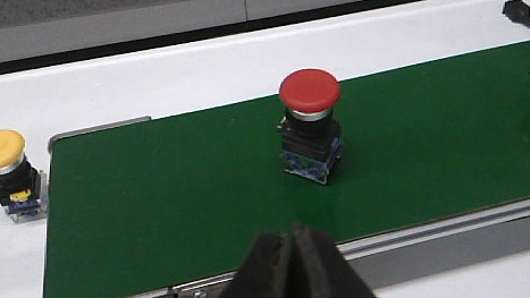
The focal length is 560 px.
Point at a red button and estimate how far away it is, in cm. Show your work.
Location: (311, 90)
Edges: (279, 91), (339, 91)
Span in the image = 339 - 279 = 60 px
Physical span ≈ 3.7 cm
Distance = focal length · physical span / span in the image = 560 · 3.7 / 60 = 34.5 cm
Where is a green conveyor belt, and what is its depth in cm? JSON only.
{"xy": [162, 203], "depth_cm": 38.4}
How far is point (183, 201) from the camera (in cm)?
38.4
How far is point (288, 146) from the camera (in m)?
0.372
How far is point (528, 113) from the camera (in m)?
0.421
